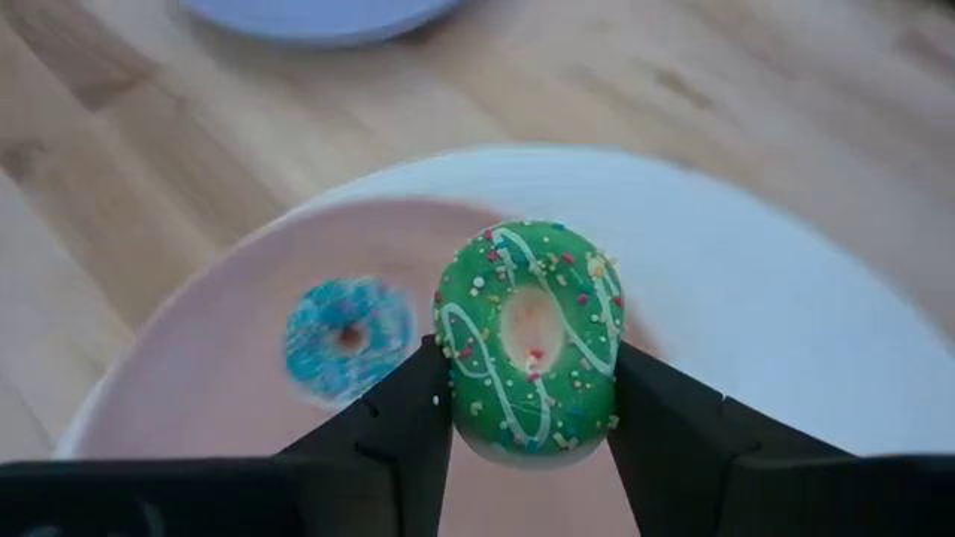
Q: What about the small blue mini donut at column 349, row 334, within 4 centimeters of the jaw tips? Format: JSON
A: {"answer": false}
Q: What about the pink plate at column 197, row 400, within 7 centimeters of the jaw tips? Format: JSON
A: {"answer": false}
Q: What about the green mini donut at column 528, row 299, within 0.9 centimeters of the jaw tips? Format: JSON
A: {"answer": false}
